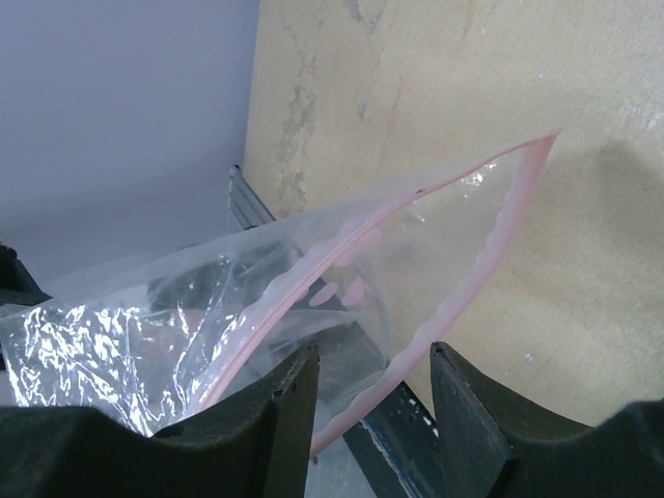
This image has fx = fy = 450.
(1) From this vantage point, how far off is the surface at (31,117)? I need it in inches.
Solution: From the viewpoint of this photo, the surface at (31,117) is 24.7 in away.
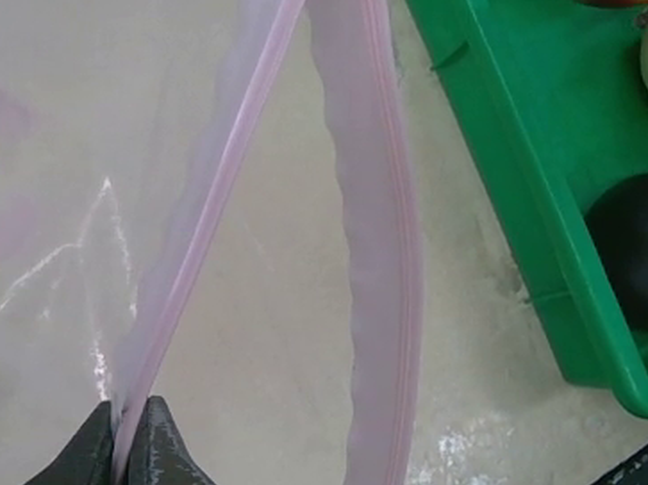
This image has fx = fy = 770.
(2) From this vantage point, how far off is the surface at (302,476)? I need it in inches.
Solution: From the viewpoint of this photo, the surface at (302,476) is 13.8 in away.
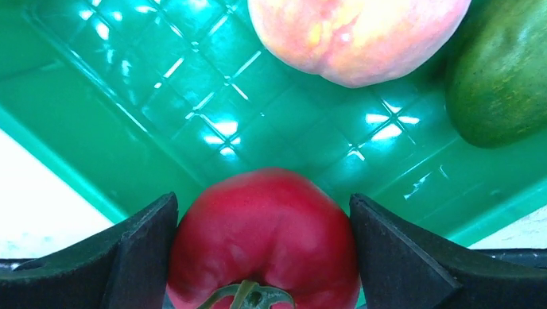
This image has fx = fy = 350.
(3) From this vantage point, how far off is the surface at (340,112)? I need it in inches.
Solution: From the viewpoint of this photo, the surface at (340,112) is 7.5 in away.
